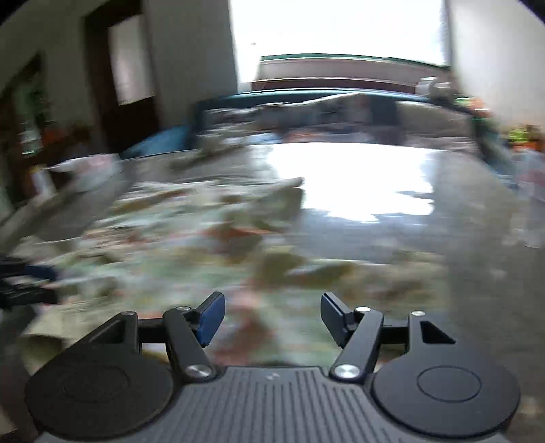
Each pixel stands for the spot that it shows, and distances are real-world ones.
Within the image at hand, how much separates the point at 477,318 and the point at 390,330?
17.0 cm

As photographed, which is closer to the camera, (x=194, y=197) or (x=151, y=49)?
(x=194, y=197)

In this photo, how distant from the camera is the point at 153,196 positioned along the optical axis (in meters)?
0.41

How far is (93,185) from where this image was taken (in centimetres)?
51.9

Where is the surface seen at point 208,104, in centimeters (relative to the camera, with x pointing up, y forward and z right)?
(102.5, 172.7, -50.1)

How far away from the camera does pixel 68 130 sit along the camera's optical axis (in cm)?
202.6

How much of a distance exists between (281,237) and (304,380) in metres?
0.24

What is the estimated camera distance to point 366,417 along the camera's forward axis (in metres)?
0.04

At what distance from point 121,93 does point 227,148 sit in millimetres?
2536

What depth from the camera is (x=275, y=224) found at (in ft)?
1.02

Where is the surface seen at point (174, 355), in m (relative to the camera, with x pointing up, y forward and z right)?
(-0.034, 0.062, -0.028)

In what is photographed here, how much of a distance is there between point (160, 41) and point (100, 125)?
111.8 cm

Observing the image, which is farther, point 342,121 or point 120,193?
point 342,121

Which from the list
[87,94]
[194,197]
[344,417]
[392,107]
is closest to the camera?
[344,417]

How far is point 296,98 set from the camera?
162.1 cm

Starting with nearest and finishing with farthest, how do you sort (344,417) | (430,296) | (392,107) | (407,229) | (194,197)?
1. (344,417)
2. (430,296)
3. (407,229)
4. (194,197)
5. (392,107)

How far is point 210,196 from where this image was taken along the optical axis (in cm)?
38.8

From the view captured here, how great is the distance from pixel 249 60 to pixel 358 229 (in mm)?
2219

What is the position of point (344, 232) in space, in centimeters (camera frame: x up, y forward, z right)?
(0.4, 28.5, 8.3)

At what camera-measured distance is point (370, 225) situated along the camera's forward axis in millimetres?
292

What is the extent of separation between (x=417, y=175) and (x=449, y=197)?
86 millimetres

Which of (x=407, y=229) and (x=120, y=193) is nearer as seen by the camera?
(x=407, y=229)

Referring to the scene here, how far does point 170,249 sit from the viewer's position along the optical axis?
0.28 meters
